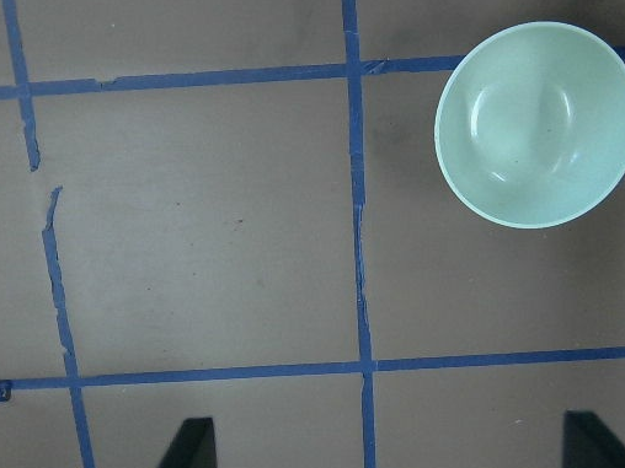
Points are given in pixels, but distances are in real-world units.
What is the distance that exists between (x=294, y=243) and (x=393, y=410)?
0.170 metres

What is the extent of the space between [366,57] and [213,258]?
19.7 centimetres

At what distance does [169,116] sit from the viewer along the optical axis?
0.437 metres

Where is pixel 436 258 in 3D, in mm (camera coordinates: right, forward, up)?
(99, 455, -20)

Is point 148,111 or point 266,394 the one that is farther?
point 266,394

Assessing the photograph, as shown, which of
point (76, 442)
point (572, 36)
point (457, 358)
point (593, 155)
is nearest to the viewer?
point (572, 36)

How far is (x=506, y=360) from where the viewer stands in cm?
47.4

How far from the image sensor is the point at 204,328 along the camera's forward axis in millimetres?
481

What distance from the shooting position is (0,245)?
0.470 m

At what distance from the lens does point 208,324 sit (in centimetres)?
48.0

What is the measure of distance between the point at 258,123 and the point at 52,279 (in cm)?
21.3

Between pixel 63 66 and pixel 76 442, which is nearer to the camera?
pixel 63 66

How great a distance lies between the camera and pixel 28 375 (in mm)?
500

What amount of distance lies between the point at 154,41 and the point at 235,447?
0.343 metres

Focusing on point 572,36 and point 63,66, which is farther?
point 63,66

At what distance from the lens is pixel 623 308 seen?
1.502 feet

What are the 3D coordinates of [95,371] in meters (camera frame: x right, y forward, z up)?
(-0.183, 0.496, -0.116)

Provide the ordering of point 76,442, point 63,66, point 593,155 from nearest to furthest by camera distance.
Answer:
point 593,155 → point 63,66 → point 76,442

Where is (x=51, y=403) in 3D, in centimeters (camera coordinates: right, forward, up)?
(-22.4, 50.6, -14.6)

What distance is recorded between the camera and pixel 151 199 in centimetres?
45.4

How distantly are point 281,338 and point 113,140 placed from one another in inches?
8.07

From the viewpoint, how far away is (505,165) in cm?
42.9

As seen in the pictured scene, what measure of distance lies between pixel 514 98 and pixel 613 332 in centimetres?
21.3
